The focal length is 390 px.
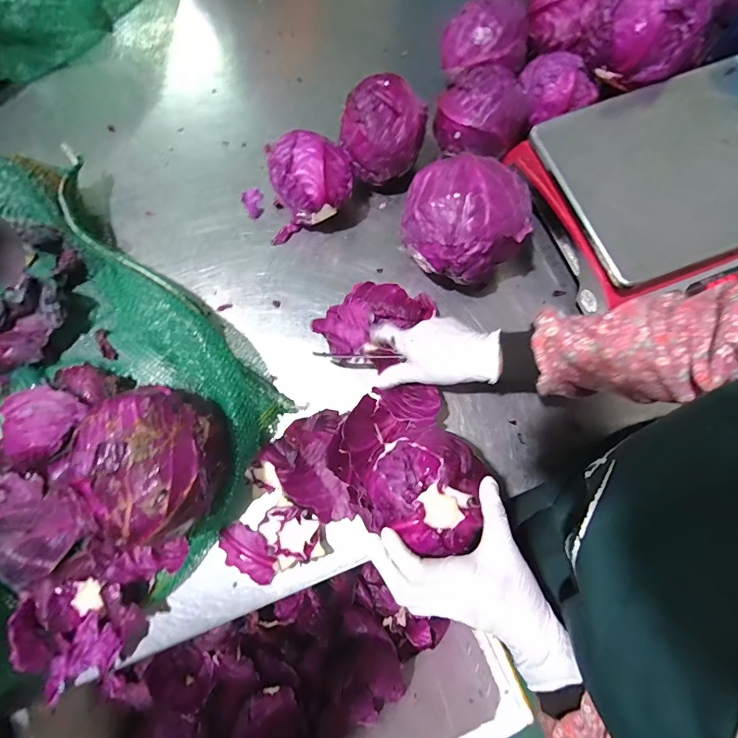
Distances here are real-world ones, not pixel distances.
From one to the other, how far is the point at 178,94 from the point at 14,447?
549mm

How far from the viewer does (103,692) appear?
620 millimetres

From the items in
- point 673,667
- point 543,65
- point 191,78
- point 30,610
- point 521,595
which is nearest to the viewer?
point 673,667

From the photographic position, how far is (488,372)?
0.389 metres

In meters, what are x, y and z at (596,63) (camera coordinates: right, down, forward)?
(0.277, -0.372, 0.476)

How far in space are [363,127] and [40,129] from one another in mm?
497

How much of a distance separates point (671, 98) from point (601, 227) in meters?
0.188

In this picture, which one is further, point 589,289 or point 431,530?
point 589,289

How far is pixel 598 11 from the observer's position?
1.466ft

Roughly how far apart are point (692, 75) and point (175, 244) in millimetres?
679

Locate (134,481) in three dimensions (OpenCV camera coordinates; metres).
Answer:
(-0.204, 0.097, 0.338)

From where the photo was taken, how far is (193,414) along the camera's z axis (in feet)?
1.239

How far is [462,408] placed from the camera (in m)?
0.485

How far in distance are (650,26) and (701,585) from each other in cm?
54.2

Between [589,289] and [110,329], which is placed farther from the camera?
[110,329]

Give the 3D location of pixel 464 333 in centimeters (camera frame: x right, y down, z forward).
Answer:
(10.2, -3.8, 41.5)

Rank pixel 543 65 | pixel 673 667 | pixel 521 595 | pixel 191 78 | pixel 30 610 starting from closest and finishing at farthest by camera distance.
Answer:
1. pixel 673 667
2. pixel 521 595
3. pixel 30 610
4. pixel 543 65
5. pixel 191 78

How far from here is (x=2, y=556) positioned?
39.8cm

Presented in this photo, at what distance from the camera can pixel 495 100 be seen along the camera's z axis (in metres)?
0.470

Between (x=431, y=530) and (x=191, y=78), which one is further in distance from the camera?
(x=191, y=78)

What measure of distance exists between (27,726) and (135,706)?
16.3cm

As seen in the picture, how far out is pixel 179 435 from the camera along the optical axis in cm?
36.0

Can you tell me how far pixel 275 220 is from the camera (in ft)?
1.803
